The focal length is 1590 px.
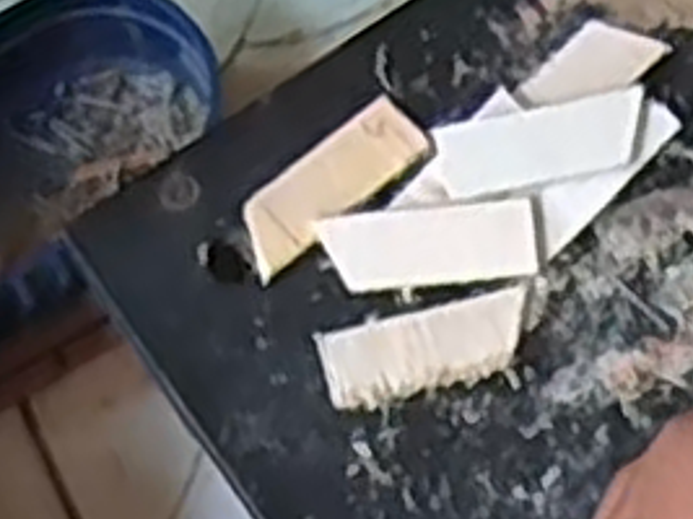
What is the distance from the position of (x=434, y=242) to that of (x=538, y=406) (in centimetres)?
4.5

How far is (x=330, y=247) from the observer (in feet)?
1.23

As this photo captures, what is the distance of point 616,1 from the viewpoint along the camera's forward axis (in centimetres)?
39.9

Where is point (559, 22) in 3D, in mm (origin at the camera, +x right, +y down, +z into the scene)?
(54, -60, 398)

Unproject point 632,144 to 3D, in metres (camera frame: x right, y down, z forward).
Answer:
(0.068, -0.028, 0.376)

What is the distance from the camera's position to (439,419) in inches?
14.48

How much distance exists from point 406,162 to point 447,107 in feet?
0.06

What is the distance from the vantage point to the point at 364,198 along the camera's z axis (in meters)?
0.38

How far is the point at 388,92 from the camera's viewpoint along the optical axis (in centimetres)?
39.4

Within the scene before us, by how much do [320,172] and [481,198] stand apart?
40 millimetres

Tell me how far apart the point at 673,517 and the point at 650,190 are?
0.489ft

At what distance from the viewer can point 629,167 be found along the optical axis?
0.38m

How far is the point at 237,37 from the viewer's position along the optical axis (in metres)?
0.55

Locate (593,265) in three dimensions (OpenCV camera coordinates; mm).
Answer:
(59, 2, 378)

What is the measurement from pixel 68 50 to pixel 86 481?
0.15 m

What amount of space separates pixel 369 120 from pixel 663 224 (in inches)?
2.97

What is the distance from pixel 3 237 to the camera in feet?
1.72

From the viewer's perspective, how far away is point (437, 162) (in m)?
0.38
